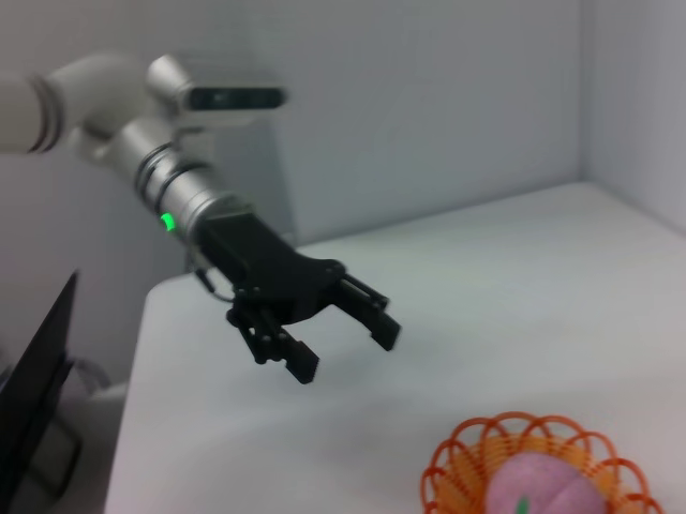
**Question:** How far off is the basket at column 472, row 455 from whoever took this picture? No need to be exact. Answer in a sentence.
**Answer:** In this image, the depth of the basket at column 472, row 455 is roughly 45 cm.

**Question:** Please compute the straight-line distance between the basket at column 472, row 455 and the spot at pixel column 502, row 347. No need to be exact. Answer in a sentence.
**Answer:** The distance separating the basket at column 472, row 455 and the spot at pixel column 502, row 347 is roughly 16 cm.

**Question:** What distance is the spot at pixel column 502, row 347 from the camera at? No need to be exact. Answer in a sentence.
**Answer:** Looking through the camera, the spot at pixel column 502, row 347 is about 59 cm away.

